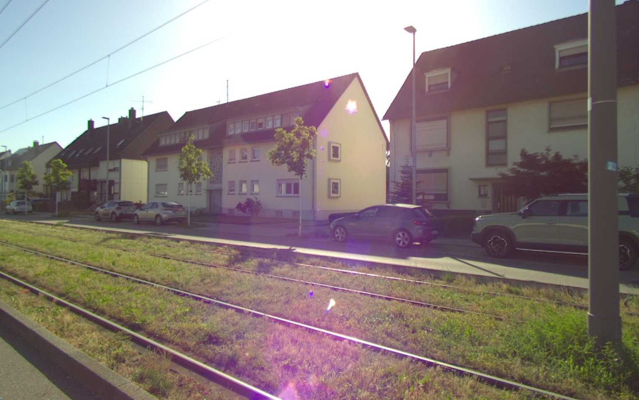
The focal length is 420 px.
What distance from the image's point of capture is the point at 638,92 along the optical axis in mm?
17737

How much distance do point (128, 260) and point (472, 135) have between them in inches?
718

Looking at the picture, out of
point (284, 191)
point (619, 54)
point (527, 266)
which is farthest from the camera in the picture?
point (284, 191)

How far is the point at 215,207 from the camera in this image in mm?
38801

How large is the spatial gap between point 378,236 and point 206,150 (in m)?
25.7

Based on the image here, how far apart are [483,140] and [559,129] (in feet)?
11.4

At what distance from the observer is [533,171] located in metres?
17.4

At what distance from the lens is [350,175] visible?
32856 millimetres

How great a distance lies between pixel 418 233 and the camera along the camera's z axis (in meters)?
13.8

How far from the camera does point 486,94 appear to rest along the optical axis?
21944 mm

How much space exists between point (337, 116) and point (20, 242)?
2187 cm

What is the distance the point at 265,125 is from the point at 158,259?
2379 cm

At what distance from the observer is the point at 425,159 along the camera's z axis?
24035 millimetres

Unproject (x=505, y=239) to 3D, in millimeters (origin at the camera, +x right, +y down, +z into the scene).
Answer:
(5210, 1072, 11767)

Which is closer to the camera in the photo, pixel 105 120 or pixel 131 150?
pixel 105 120

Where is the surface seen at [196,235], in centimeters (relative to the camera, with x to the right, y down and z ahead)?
(-575, 162, 1955)

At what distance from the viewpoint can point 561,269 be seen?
10492mm

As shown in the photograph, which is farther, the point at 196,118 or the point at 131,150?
the point at 131,150

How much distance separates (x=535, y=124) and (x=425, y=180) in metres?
6.19

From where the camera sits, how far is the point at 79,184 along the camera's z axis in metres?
52.7

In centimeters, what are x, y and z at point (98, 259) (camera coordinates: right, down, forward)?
(-564, 146, 1067)

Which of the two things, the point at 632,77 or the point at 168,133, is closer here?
the point at 632,77

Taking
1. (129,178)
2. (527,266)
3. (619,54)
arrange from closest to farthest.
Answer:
(619,54) → (527,266) → (129,178)
